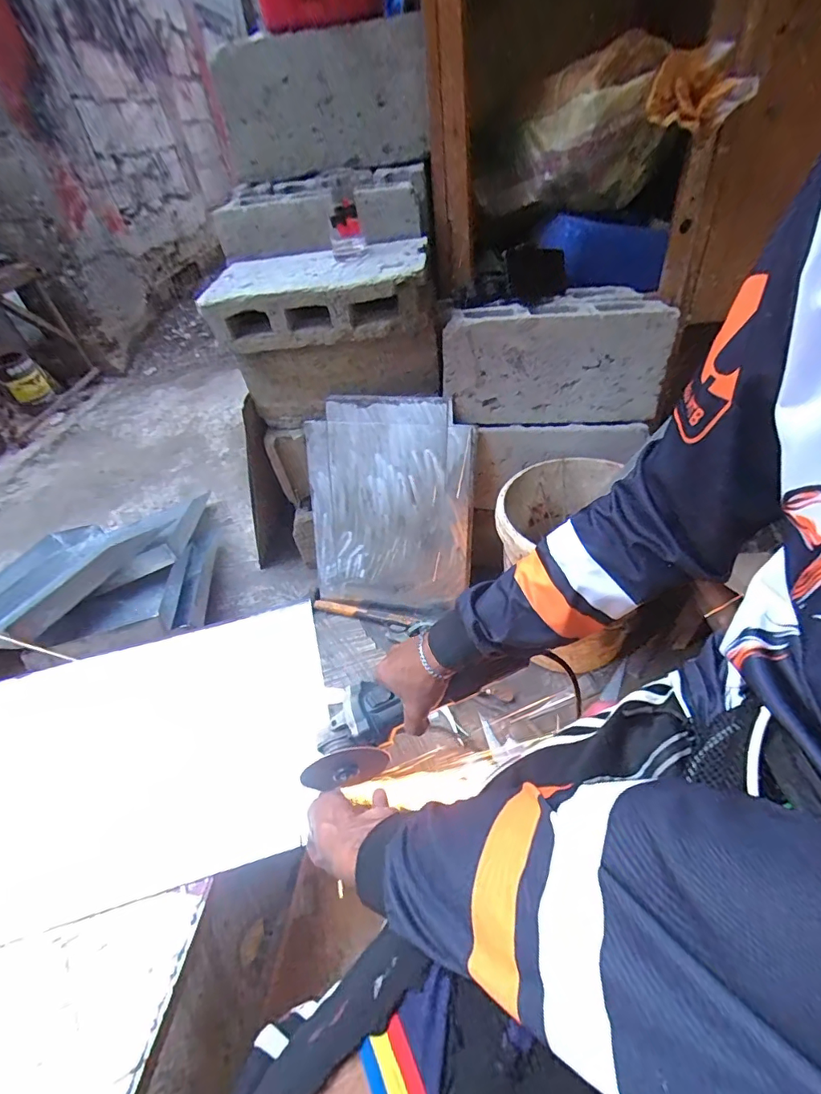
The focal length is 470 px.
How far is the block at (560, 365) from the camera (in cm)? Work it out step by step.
Edge pixels: (442, 355), (673, 349)
Real size ~ 44.3 cm
Size in the image = sqrt((673 - 442)**2 + (355 - 349)**2) = 231 px
Depth = focal length * real size / size in the image = 470 * 44.3 / 231 = 90.1 cm
